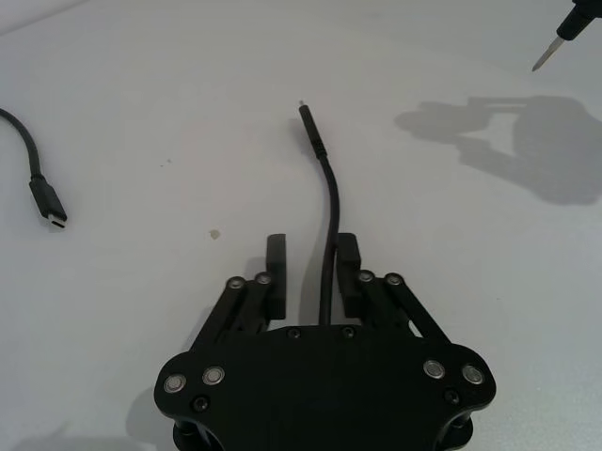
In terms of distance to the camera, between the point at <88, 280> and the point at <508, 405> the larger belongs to the point at <88, 280>.
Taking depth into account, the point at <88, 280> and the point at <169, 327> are 4.9 centimetres apart.
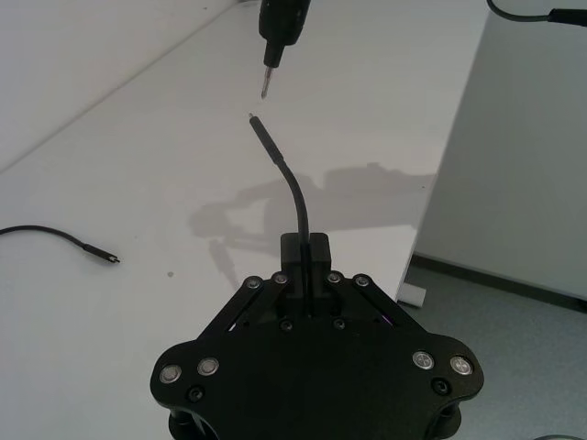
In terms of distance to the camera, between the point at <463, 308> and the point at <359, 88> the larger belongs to the point at <463, 308>.
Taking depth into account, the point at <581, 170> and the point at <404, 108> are 64.2 centimetres apart.
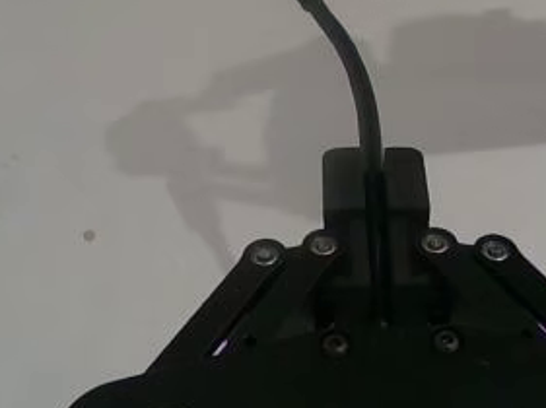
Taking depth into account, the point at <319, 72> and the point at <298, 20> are 4.1 centimetres apart.
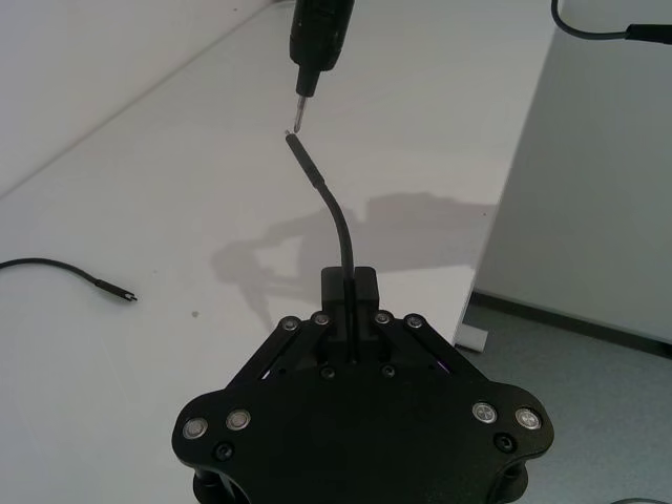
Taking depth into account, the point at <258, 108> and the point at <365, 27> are 24.3 centimetres apart.
